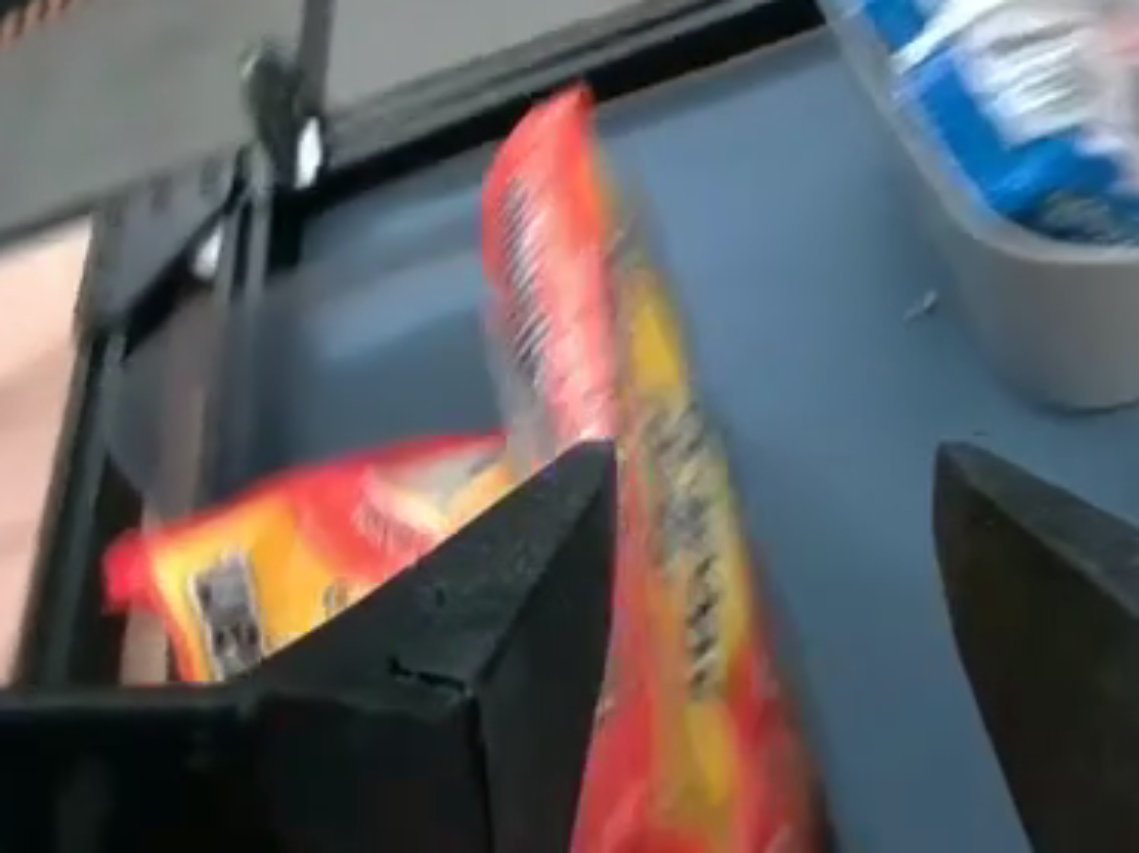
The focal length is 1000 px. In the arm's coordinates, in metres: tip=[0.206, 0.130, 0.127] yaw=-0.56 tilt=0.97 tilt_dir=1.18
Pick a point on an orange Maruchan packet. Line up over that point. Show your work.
Orange Maruchan packet: pixel (253, 572)
Spot straight below the gripper: (882, 741)
Offset right in the image ~ -0.129 m
Offset up in the image ~ 0.029 m
Image right, in the arm's axes = (cos(yaw), sin(yaw)) = (cos(-0.56), sin(-0.56)) = (0.847, -0.531)
Image up, in the arm's axes = (-sin(yaw), cos(yaw)) = (0.531, 0.847)
Move = offset right * image right + offset up * image up = -0.129 * (0.847, -0.531) + 0.029 * (0.531, 0.847) = (-0.094, 0.093) m
New position = tip + move = (0.206, 0.130) + (-0.094, 0.093) = (0.112, 0.223) m
Length of the move = sqrt((-0.094)**2 + 0.093**2) = 0.132 m
Lined up already (within 0.02 m)? 0.132 >= 0.02, so no
